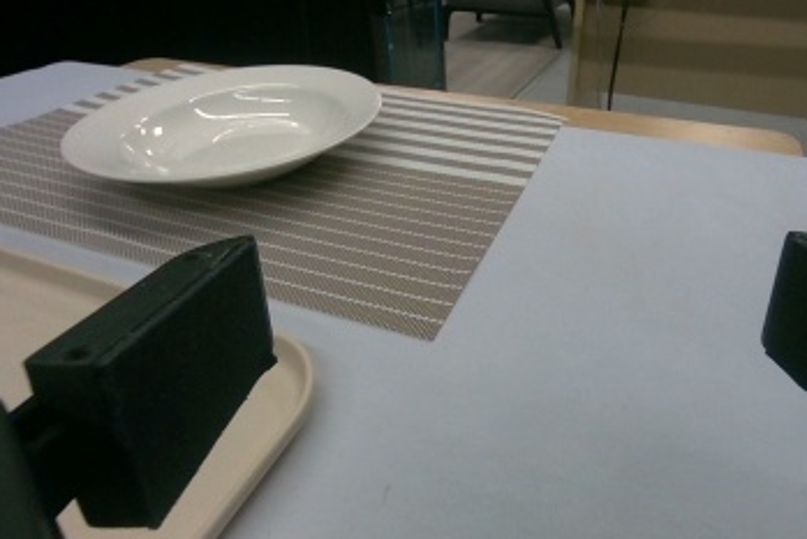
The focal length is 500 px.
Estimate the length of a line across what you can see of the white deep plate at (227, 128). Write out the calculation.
True size ≈ 20.4 cm
Edges: (60, 144), (378, 112)
Size in the image = √((378 − 60)² + (144 − 112)²) = 320 px
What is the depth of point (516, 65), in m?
2.747
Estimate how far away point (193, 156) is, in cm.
37.2
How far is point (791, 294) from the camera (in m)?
0.084
